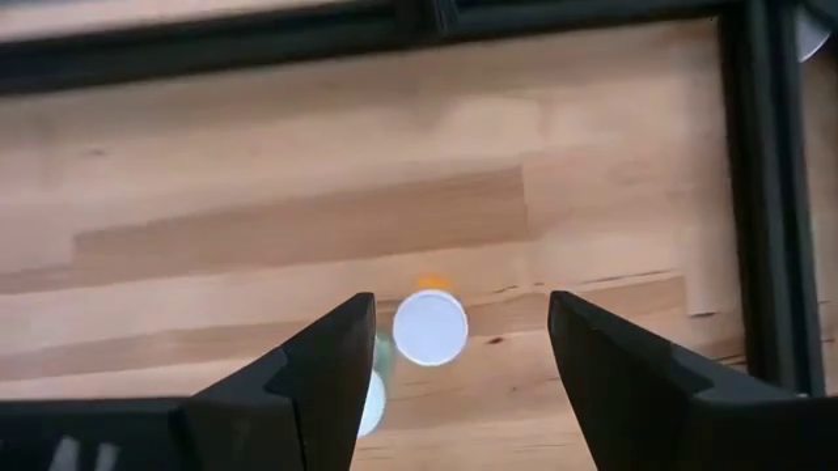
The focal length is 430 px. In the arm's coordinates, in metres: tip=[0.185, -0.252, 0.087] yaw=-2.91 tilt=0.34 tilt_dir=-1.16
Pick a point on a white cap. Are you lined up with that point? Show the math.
White cap: at (428, 322)
Spot straight below the gripper: (462, 267)
Error right in the image ≈ -0.013 m
Error up in the image ≈ -0.012 m
Image right, in the arm's axes = (cos(yaw), sin(yaw)) = (cos(-2.91), sin(-2.91)) = (-0.973, -0.230)
Image up, in the arm's axes = (-sin(yaw), cos(yaw)) = (0.230, -0.973)
Move = error right · image right + error up · image up = -0.013 · (-0.973, -0.230) + (-0.012) · (0.230, -0.973) = (0.010, 0.015) m
Target = tip + move = (0.185, -0.252) + (0.010, 0.015) = (0.195, -0.237) m
Distance to move = √(0.010² + 0.015²) = 0.018 m
Lined up (within 0.02 m)? 0.018 < 0.02, so yes
